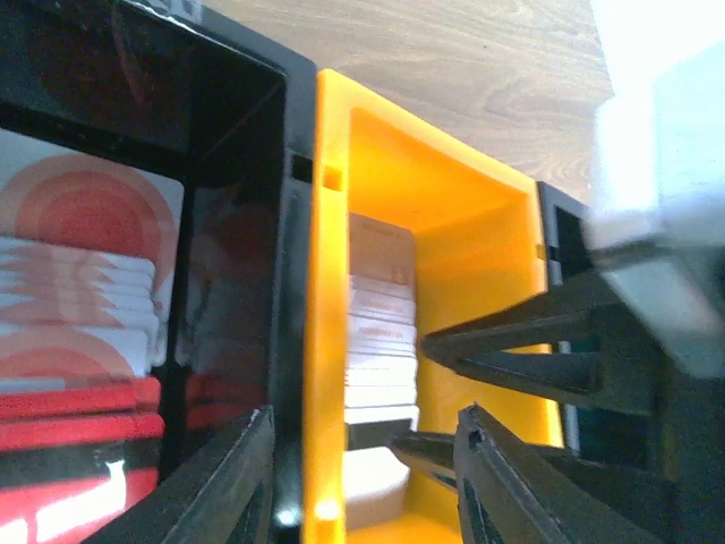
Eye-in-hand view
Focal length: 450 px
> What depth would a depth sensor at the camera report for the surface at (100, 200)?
14.5 cm from the camera.
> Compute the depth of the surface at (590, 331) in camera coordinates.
The surface at (590, 331) sits about 12.8 cm away.
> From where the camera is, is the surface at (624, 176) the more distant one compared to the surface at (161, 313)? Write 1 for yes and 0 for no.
0
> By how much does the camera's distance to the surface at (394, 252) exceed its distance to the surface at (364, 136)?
7.9 cm more distance.
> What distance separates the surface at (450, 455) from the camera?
12.2 cm, roughly.
